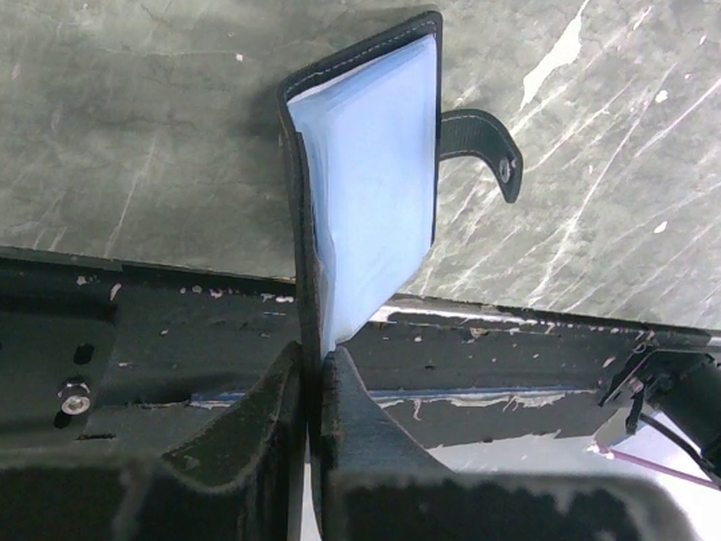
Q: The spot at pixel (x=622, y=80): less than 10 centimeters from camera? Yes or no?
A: No
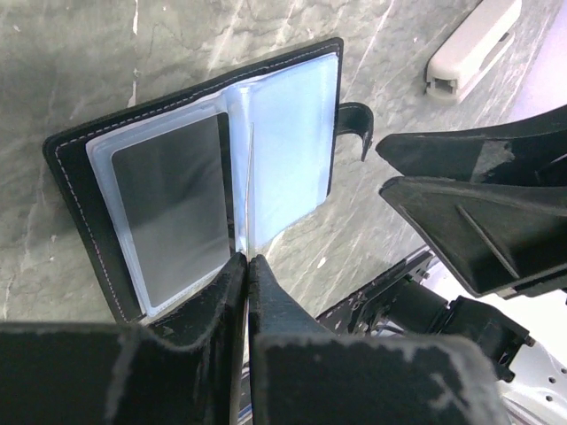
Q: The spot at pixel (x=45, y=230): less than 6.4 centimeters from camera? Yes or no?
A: No
